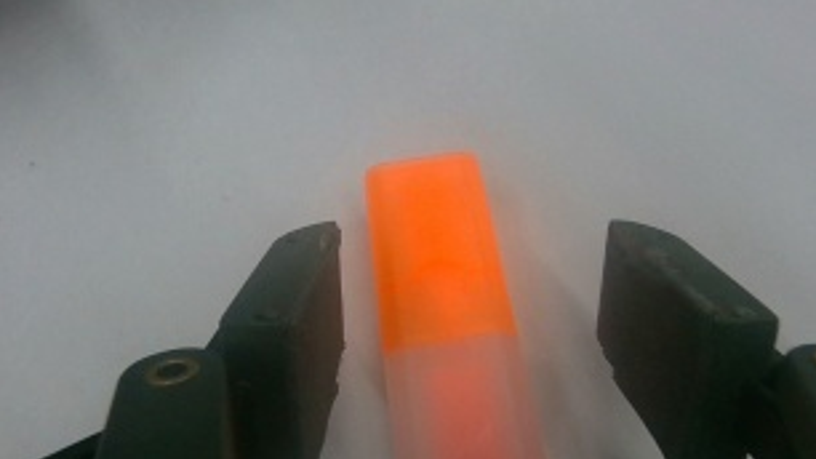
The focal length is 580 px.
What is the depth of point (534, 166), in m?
0.133
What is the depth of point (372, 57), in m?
0.152
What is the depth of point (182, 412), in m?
0.061
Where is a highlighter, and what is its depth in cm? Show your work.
Location: (454, 353)
Edge pixels: (385, 387), (527, 368)
Span in pixels = √((527 − 385)² + (387 − 368)²) = 143 px
Real span ≈ 2.6 cm
Depth = focal length × real span / span in pixels = 580 × 2.6 / 143 = 10.5 cm
